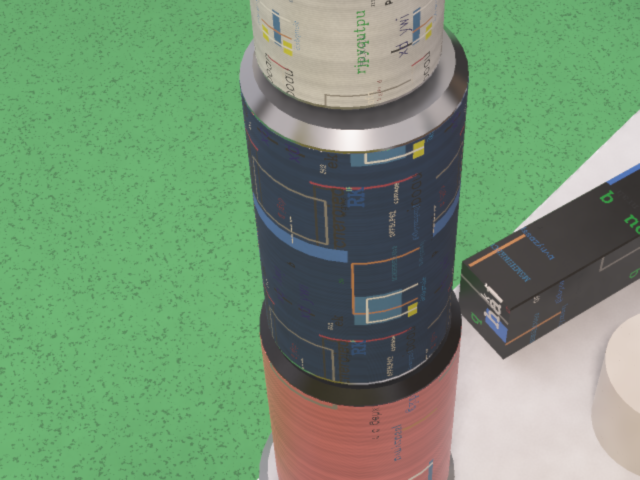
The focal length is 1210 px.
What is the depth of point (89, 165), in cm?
170.1
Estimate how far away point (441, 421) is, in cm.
45.4
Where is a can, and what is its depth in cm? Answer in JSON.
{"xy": [358, 220], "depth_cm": 34.8}
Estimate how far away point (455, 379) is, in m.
0.45
